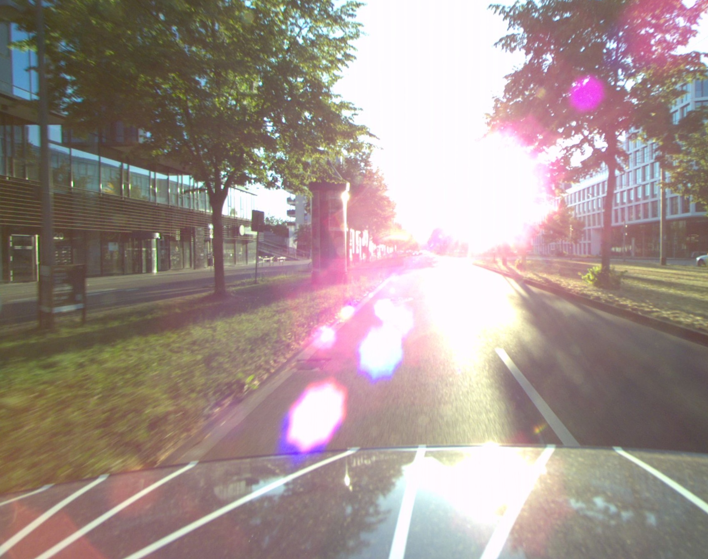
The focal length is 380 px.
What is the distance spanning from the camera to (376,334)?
25.5 feet

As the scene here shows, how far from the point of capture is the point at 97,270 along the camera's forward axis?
26198 mm

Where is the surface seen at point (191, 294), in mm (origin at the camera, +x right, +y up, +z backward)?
(-5967, -520, -16129)

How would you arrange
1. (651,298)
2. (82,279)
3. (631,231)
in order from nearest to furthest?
(82,279) < (651,298) < (631,231)

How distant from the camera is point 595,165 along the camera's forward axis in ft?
33.4

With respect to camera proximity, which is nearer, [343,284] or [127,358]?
[127,358]

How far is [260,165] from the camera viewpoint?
14645 mm

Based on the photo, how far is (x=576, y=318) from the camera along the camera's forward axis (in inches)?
314

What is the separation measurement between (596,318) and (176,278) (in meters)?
22.7

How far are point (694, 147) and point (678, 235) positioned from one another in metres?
42.3

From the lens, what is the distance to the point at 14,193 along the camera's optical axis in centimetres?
2071

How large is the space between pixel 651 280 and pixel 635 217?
6533 cm

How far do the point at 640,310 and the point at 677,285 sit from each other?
7505 millimetres

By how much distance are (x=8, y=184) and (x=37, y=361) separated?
18.7m

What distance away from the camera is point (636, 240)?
6559 cm

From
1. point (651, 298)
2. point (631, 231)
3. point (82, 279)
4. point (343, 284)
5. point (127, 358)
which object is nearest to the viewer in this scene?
point (127, 358)

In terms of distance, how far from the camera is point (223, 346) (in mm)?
6938

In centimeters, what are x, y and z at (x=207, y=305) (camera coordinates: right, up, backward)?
(-412, -71, -1230)

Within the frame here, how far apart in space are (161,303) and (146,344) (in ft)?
22.2

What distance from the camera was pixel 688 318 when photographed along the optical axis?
630 cm

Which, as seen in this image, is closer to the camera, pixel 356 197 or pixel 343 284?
pixel 343 284

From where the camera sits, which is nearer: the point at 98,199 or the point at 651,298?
the point at 651,298

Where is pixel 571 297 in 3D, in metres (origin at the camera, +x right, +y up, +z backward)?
(6.35, -0.53, -10.13)
